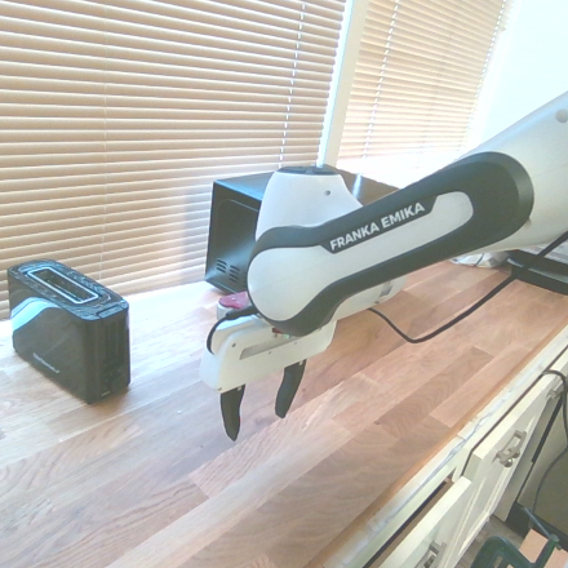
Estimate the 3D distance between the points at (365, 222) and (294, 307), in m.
0.10
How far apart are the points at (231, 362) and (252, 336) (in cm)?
3.6
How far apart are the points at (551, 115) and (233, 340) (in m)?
0.36
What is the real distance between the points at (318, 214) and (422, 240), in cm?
18.1
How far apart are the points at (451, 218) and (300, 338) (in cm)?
32.8
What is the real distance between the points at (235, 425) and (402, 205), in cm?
38.3
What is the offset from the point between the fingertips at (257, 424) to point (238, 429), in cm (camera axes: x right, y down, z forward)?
-2.1, -0.6, -4.6
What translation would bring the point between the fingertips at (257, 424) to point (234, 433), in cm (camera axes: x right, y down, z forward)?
-2.6, -0.1, -4.7
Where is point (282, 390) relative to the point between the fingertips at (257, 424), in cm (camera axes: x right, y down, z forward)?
3.3, -4.2, 1.4
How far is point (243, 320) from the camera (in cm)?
58.1
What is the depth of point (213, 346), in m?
0.56
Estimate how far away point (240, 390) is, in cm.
61.8
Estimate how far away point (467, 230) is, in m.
0.35
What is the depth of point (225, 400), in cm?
63.7
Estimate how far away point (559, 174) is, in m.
0.34
